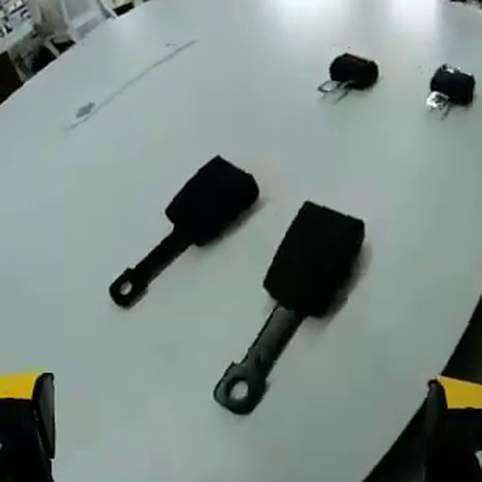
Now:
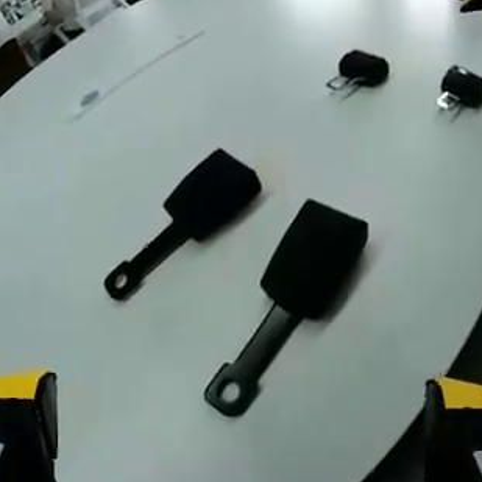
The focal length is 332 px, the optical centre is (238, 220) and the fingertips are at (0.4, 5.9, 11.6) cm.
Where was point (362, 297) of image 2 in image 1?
[361, 294]
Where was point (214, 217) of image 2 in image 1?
[215, 222]
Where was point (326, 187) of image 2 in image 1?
[323, 189]
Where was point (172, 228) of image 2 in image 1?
[174, 234]
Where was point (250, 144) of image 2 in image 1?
[244, 150]
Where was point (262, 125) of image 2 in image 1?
[255, 131]
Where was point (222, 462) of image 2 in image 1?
[230, 461]
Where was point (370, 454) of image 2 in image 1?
[377, 452]
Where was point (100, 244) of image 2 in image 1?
[102, 252]
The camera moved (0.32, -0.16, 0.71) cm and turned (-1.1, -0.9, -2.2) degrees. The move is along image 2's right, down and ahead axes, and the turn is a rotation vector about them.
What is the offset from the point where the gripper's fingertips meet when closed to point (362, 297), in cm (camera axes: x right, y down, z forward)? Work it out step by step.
In image 1: (361, 294)
Lens distortion: too large to triangulate
Depth by eye ≈ 21.1 cm
Right of the camera ≈ 8.5 cm
Down from the camera ≈ 5.2 cm
From the fingertips = (right, down, depth) − fingertips = (8.5, 5.2, 21.1) − (0.4, 5.9, 11.6) = (8.1, -0.7, 9.5) cm
If I closed now, would that point be between the fingertips? no
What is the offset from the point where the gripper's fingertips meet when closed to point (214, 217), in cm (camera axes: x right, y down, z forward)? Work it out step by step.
In image 1: (215, 222)
Lens distortion: small
With the camera's turn undone = (215, 222) rotated by (1.1, 0.9, 2.2) degrees = (220, 215)
Disparity in x = 220 − 214 = 6 px, too small to triangulate
Depth by eye ≈ 26.6 cm
Right of the camera = (x − centre x) × depth / focal length = (214 − 238) × 26.6 / 332 = -1.9 cm
Down from the camera = (y − centre y) × depth / focal length = (217 − 220) × 26.6 / 332 = -0.2 cm
From the fingertips = (right, down, depth) − fingertips = (-1.9, -0.2, 26.6) − (0.4, 5.9, 11.6) = (-2.3, -6.1, 15.0) cm
If I closed now, would that point be between the fingertips? no
